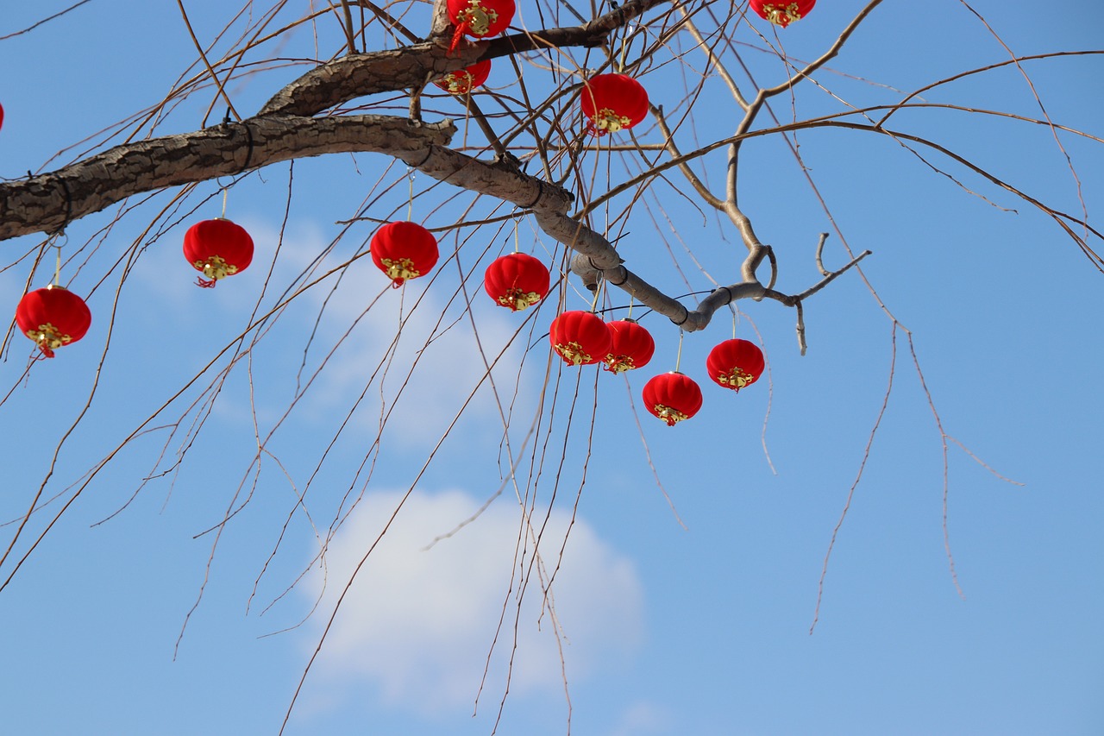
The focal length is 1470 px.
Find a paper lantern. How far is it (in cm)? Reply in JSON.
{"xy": [53, 317], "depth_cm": 389.2}
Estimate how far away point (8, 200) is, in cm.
319.3
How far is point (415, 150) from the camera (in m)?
3.658
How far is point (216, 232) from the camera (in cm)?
395.1
